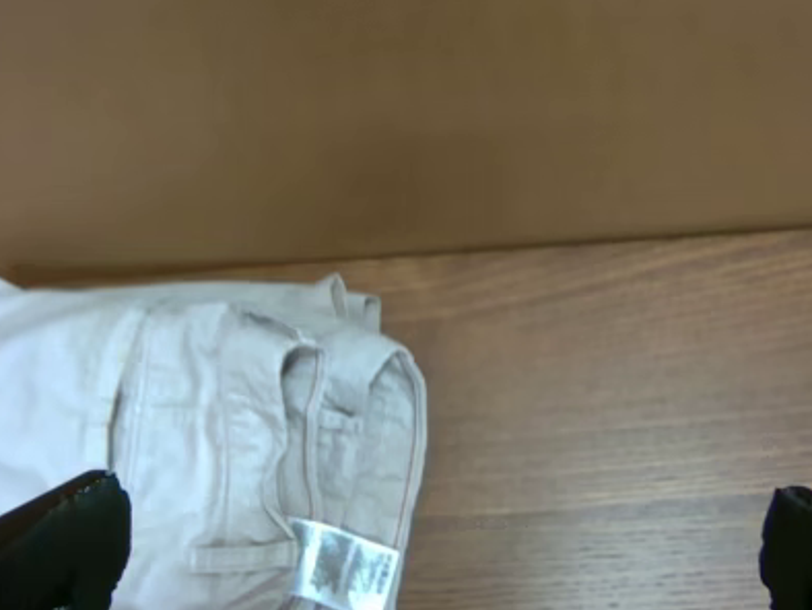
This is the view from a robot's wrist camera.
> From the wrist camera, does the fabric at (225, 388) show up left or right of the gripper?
left
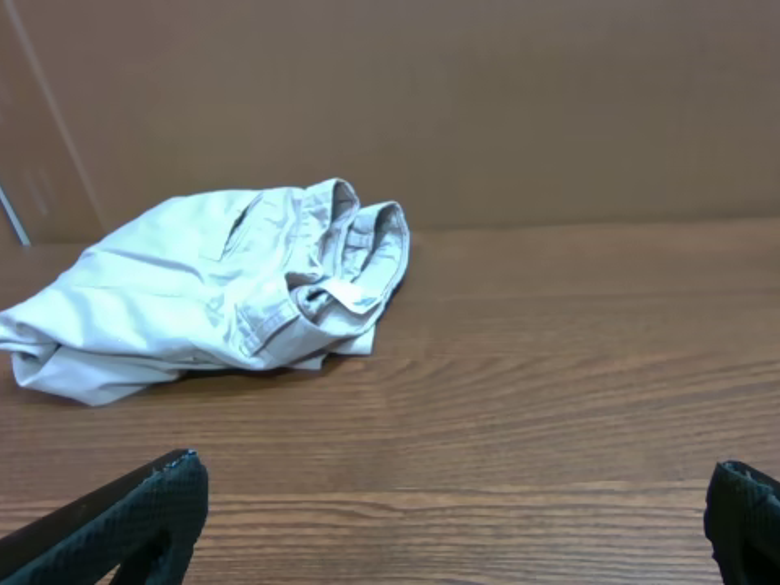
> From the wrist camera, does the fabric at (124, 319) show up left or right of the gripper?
left
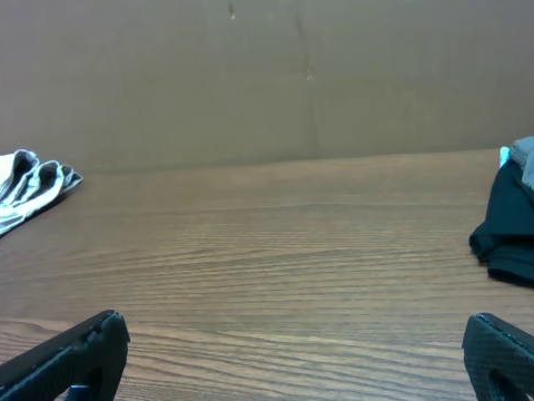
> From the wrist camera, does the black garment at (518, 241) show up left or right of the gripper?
right
